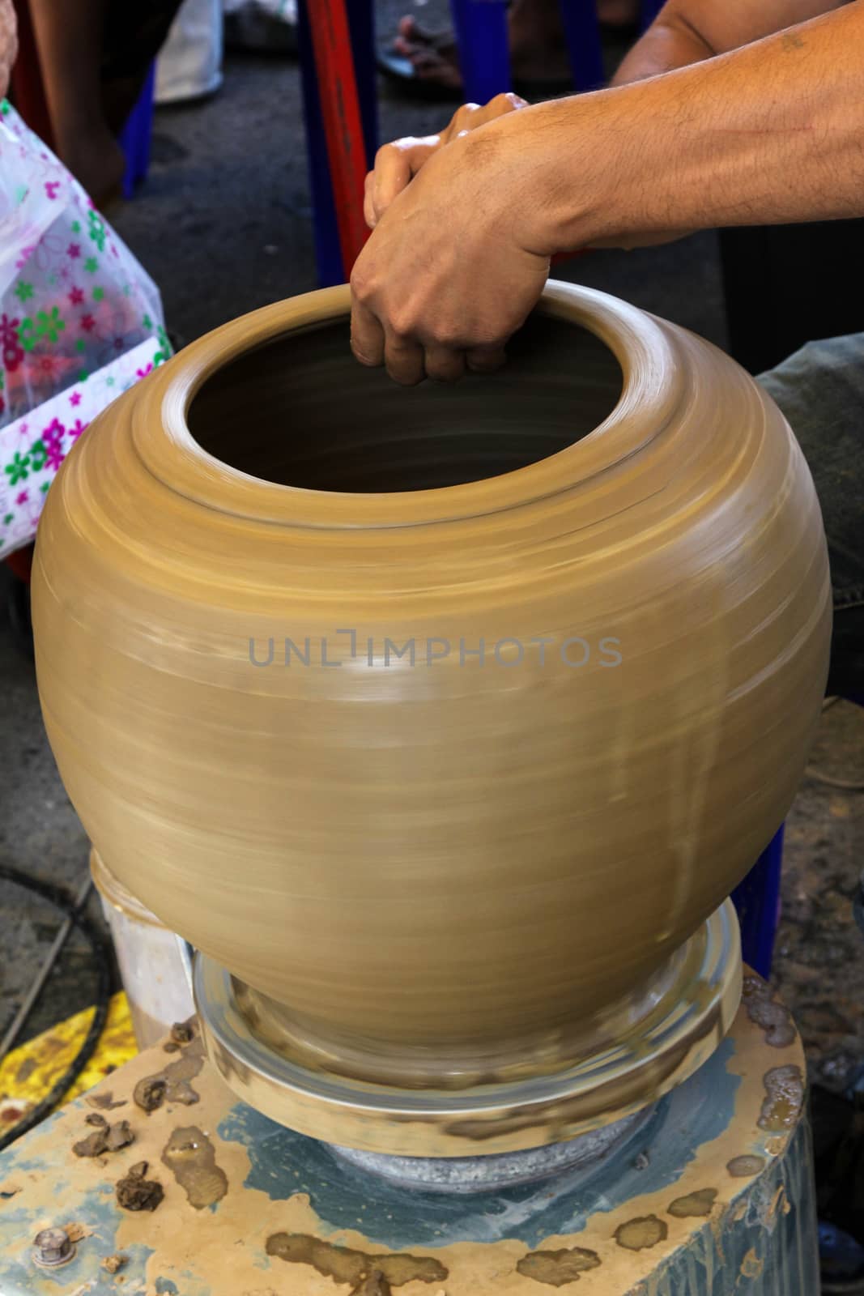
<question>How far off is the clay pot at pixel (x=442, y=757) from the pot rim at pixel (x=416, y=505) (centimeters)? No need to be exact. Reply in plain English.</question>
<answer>Looks like 12 centimeters.</answer>
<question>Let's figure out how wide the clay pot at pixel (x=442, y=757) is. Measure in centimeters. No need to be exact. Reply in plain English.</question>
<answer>36 centimeters, roughly.</answer>
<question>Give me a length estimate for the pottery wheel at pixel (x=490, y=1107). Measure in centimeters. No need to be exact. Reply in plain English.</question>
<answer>I'd guess 25 centimeters.</answer>
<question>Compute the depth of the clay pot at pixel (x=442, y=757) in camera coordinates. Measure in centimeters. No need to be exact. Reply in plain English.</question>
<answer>That's 97 centimeters.</answer>
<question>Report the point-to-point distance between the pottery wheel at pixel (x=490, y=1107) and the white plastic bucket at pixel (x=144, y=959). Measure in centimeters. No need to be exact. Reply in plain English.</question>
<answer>I get 42 centimeters.</answer>
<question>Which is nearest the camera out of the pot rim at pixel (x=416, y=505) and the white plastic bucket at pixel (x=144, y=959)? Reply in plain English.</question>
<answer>The pot rim is closer.</answer>
